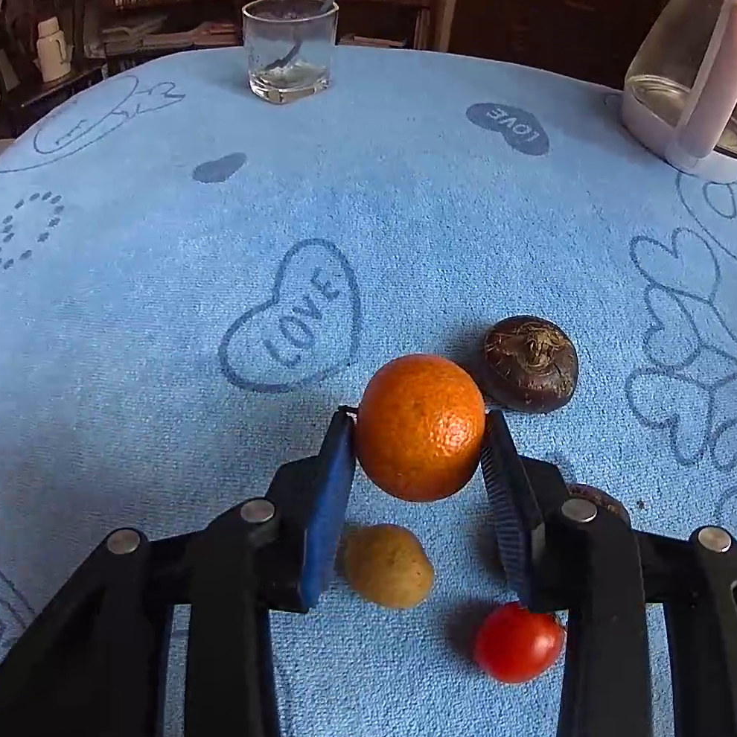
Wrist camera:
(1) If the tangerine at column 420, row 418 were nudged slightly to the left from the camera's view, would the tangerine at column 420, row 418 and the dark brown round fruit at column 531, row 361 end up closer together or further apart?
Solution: further apart
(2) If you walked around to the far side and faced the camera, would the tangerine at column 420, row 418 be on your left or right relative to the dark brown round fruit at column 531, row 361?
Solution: right
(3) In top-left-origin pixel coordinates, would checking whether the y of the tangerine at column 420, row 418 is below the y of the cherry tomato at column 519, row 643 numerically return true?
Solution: yes
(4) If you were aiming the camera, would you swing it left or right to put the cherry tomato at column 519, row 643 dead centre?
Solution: right
